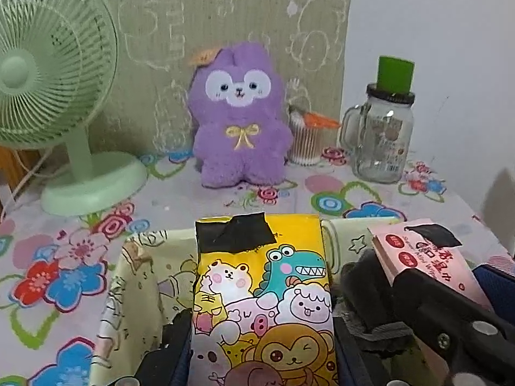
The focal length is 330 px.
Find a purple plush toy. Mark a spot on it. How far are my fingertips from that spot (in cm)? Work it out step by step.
Where the fingertips would meet: pixel (259, 323), depth ≈ 13.1 cm
Purple plush toy: pixel (236, 96), depth ≈ 42.8 cm
Ahead = object depth - fingertip depth = 42.8 - 13.1 = 29.7 cm
Right of the fingertips ≈ -3.2 cm
Down from the fingertips ≈ -22.6 cm
Distance = √(ahead² + right² + down²) = √(29.7² + (-3.2)² + (-22.6)²) = 37.5 cm
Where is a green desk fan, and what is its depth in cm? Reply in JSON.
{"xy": [34, 46], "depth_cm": 23.7}
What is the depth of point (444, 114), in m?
0.573
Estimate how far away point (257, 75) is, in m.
0.442
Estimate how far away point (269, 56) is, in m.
0.475
